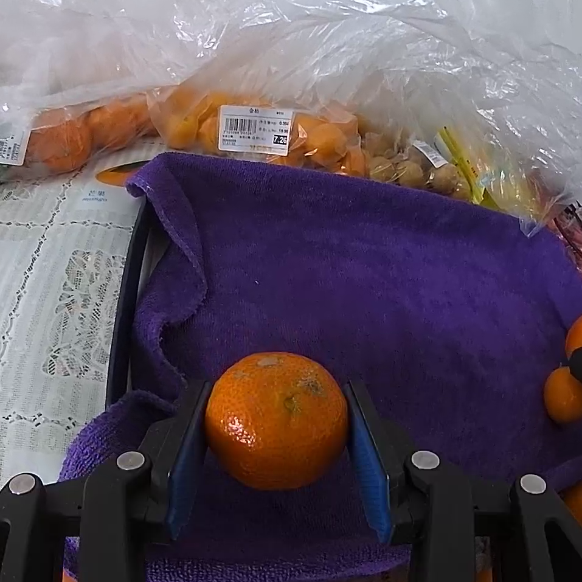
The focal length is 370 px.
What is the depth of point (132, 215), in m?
0.211
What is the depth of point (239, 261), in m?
0.202
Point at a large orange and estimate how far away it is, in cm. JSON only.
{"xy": [277, 408], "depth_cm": 9.2}
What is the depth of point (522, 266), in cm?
27.0
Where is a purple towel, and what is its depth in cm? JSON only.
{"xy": [422, 295], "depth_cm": 22.0}
